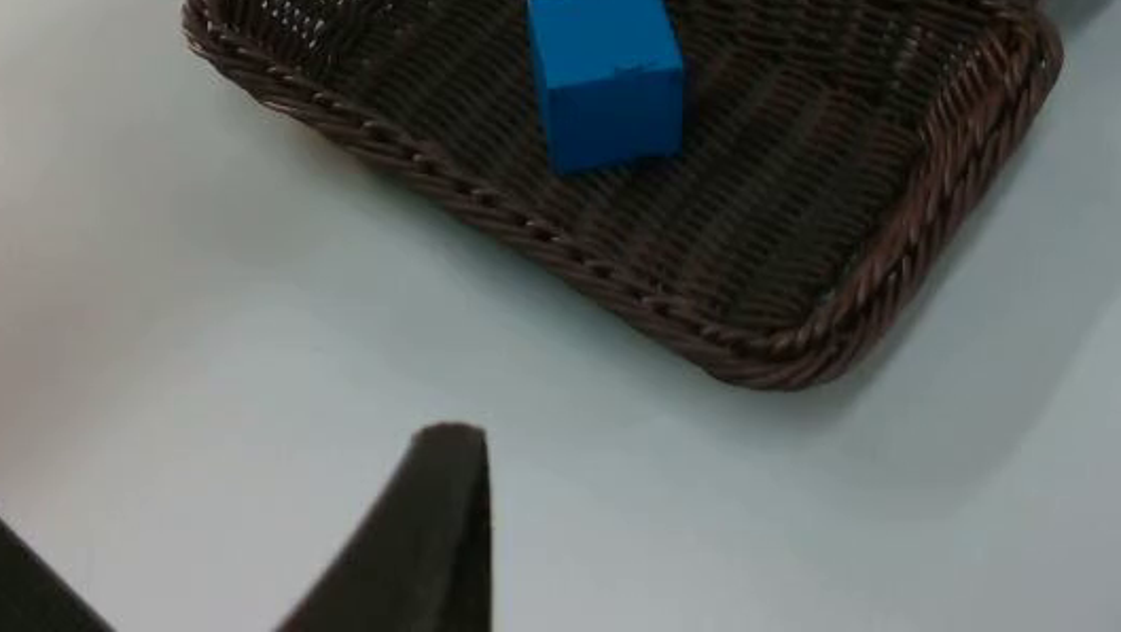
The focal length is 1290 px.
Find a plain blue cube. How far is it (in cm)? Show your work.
Pixel: (605, 49)
Opposite edges: (537, 85), (680, 64)
Apparent size = √((680 − 537)² + (85 − 64)²) = 145 px
Physical size ≈ 5.1 cm
Distance from the camera = focal length × physical size ÷ apparent size = 1290 × 5.1 ÷ 145 = 45.4 cm
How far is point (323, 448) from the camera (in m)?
0.434
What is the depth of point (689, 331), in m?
0.387
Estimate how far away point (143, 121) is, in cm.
53.9
